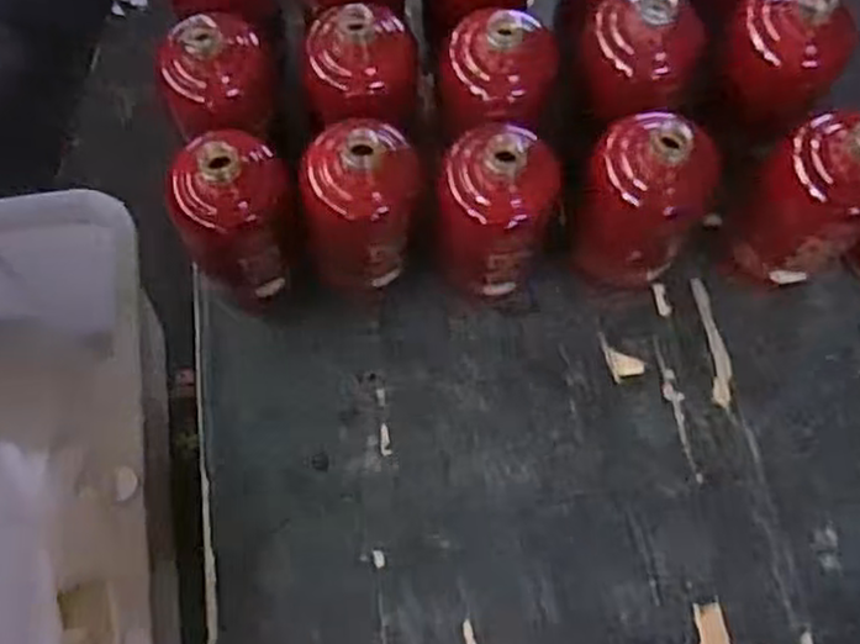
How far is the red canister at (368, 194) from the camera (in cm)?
64.4
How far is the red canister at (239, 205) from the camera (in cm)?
64.2
